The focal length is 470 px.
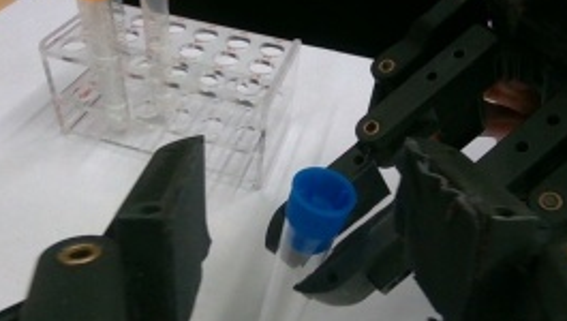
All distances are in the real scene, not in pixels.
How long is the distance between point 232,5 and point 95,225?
0.804 meters

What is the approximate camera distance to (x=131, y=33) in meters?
0.321

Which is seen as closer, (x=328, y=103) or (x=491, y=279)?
(x=491, y=279)

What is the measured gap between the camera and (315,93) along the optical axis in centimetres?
40.6

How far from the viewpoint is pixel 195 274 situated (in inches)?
3.64

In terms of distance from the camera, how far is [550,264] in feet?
0.223

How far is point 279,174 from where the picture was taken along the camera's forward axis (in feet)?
1.079

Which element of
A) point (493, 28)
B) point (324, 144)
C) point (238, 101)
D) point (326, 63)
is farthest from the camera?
point (326, 63)

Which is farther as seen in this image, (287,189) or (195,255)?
(287,189)

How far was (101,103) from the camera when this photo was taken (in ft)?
1.035

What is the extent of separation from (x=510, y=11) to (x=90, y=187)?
0.846ft

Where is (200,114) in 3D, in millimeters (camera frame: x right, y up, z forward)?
(-58, 32, 317)

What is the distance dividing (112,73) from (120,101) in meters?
0.023

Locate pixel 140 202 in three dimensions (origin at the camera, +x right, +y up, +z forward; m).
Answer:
(-0.025, -0.007, 0.079)

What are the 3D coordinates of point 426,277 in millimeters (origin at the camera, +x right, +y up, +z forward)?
(27, -22, 91)

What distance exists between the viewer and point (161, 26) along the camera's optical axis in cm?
29.1

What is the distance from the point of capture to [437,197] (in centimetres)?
8.5

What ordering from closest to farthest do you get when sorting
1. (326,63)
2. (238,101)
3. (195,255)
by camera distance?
(195,255) → (238,101) → (326,63)

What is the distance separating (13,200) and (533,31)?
29.1 cm

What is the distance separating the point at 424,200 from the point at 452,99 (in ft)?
0.243

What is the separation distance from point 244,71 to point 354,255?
0.618ft

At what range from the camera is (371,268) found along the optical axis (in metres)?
0.132
